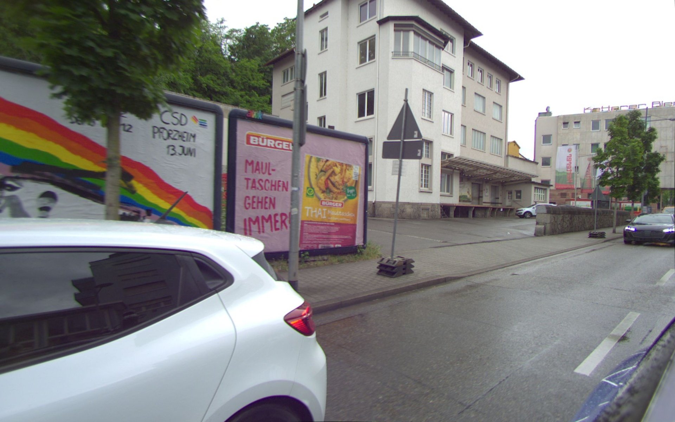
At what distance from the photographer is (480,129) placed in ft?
133

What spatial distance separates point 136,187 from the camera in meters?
5.55

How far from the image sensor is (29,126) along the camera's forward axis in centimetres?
469

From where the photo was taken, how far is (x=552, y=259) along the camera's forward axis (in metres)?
10.5

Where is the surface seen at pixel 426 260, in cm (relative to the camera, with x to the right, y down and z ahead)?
(246, 135, 919)

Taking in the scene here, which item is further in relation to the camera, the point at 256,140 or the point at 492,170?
the point at 492,170

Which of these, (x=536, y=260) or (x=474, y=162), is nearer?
(x=536, y=260)

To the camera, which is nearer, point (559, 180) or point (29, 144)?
point (29, 144)

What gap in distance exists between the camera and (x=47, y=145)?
4.84 meters

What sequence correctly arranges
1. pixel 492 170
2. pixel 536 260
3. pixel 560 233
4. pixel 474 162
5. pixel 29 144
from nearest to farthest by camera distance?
pixel 29 144 → pixel 536 260 → pixel 560 233 → pixel 474 162 → pixel 492 170

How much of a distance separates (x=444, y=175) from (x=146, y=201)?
1230 inches

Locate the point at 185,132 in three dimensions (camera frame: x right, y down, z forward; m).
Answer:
(-2.55, -1.24, 6.04)

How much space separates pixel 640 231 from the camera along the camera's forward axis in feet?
51.1

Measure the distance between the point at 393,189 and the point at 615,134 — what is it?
14.2 meters

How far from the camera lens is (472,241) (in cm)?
1387

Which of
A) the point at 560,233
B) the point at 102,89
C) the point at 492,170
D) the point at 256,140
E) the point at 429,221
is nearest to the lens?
the point at 102,89

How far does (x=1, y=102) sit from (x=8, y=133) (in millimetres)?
368

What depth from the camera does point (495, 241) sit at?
46.7ft

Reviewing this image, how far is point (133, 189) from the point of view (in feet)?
18.0

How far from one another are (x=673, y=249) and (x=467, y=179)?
25.5m

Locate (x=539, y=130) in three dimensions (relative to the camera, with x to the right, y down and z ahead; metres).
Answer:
(32.83, -11.65, 55.36)

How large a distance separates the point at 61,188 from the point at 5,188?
1.93ft

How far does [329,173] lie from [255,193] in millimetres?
1996
